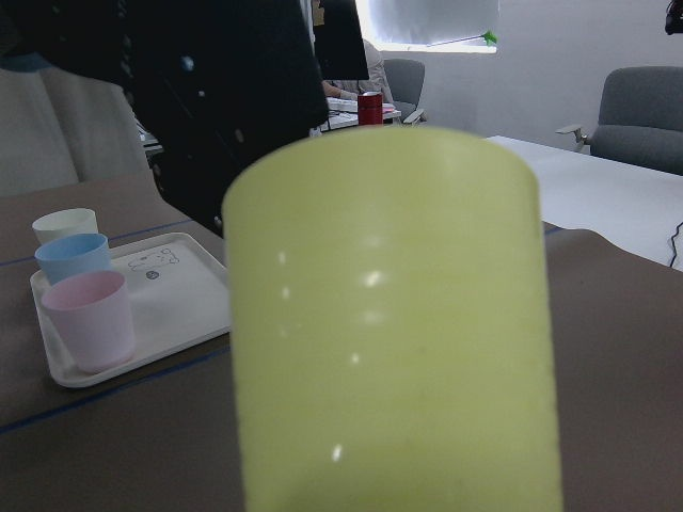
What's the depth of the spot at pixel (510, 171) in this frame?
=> Roughly 4.3 inches from the viewpoint.
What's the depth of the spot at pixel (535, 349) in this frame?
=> Roughly 4.1 inches from the viewpoint.
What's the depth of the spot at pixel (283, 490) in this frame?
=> Roughly 3.8 inches from the viewpoint.
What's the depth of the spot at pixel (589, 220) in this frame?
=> Roughly 40.0 inches from the viewpoint.
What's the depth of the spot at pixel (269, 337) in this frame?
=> Roughly 3.9 inches from the viewpoint.
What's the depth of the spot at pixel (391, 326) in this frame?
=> Roughly 3.6 inches from the viewpoint.
